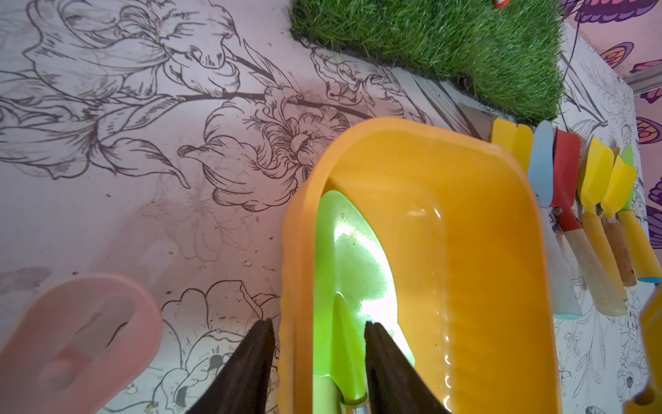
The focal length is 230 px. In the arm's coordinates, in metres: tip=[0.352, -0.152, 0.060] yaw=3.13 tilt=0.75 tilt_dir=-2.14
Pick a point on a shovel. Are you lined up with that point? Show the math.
Shovel: pixel (355, 285)
Where the gripper would land if lowered vertically: (286, 306)
Gap right in the image ≈ 0.030 m
Gap up in the image ≈ 0.013 m
Image right, in the arm's axes = (cos(yaw), sin(yaw)) = (cos(3.13), sin(3.13)) = (-1.000, 0.012)
Image up, in the arm's axes = (-sin(yaw), cos(yaw)) = (-0.012, -1.000)
Move = gap right · image right + gap up · image up = 0.030 · (-1.000, 0.012) + 0.013 · (-0.012, -1.000) = (-0.030, -0.013) m
Target = tip + move = (0.352, -0.152) + (-0.030, -0.013) = (0.322, -0.165) m
Length of the move = √((-0.030)² + (-0.013)²) = 0.033 m
Lined up (within 0.02 m)? 0.033 ≥ 0.02, so no
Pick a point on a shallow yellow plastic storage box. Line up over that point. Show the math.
Shallow yellow plastic storage box: pixel (440, 191)
Where the gripper would land if lowered vertically: (286, 306)
Gap right in the image ≈ 0.106 m
Gap up in the image ≈ 0.069 m
Image right, in the arm's axes = (cos(yaw), sin(yaw)) = (cos(3.13), sin(3.13)) = (-1.000, 0.012)
Image up, in the arm's axes = (-sin(yaw), cos(yaw)) = (-0.012, -1.000)
Move = gap right · image right + gap up · image up = 0.106 · (-1.000, 0.012) + 0.069 · (-0.012, -1.000) = (-0.107, -0.068) m
Target = tip + move = (0.352, -0.152) + (-0.107, -0.068) = (0.245, -0.220) m
Length of the move = √((-0.107)² + (-0.068)²) = 0.127 m
Lined up before moving (within 0.02 m)? 0.127 ≥ 0.02, so no
